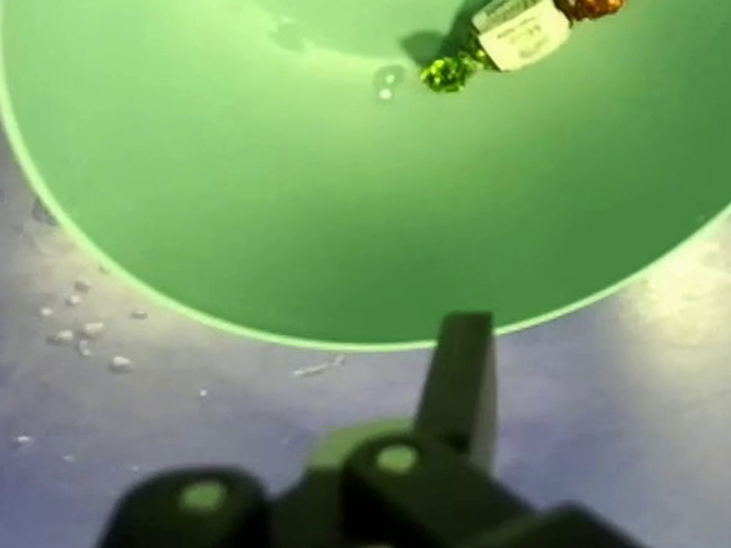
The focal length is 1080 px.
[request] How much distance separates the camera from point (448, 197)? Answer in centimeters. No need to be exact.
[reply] roughly 28 cm
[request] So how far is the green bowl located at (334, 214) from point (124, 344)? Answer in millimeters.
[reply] roughly 112 mm
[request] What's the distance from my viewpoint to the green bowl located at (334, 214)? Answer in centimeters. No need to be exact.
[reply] roughly 28 cm
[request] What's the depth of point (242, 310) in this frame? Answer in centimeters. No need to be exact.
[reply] roughly 25 cm
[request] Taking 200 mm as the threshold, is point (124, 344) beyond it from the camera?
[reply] yep
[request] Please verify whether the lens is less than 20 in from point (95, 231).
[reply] yep
